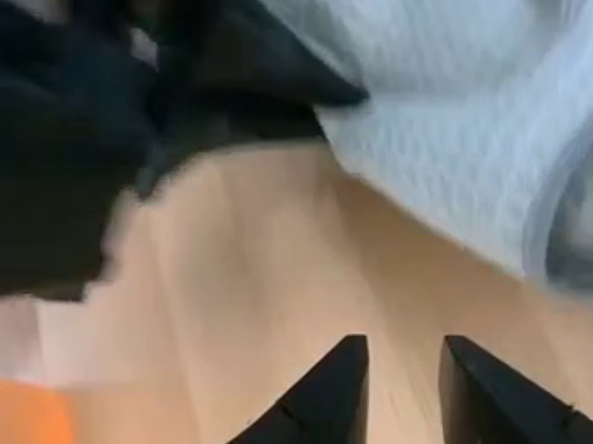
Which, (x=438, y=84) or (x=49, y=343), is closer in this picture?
(x=438, y=84)

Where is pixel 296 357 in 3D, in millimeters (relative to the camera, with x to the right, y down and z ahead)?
(0, 52, 214)

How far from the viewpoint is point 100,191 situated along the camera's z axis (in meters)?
0.124

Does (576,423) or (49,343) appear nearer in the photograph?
(576,423)

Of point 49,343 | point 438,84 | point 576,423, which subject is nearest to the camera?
point 576,423

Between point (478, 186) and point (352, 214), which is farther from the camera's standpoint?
point (352, 214)

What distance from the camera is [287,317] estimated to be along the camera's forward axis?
0.221 m

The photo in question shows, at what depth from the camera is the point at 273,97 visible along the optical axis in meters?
0.189

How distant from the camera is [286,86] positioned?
0.185 m

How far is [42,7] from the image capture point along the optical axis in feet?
0.377

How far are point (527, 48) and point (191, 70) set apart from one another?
9.7 centimetres

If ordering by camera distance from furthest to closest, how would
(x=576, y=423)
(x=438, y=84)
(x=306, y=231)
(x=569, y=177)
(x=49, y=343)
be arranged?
1. (x=49, y=343)
2. (x=306, y=231)
3. (x=438, y=84)
4. (x=569, y=177)
5. (x=576, y=423)

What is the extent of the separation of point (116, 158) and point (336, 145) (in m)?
0.097

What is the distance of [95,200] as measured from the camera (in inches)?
4.92

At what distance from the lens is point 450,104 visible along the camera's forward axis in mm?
173

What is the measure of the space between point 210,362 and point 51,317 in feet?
0.399

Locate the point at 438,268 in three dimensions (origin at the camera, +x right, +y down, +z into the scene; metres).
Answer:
(0.049, 0.016, 0.189)

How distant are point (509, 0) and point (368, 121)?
5.7 centimetres

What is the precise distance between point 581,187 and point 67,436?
245 millimetres

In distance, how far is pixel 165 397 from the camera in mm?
250

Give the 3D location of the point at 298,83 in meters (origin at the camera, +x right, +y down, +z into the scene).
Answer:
(0.001, -0.044, 0.185)

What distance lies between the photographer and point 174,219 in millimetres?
277

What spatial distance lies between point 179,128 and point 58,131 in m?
0.065
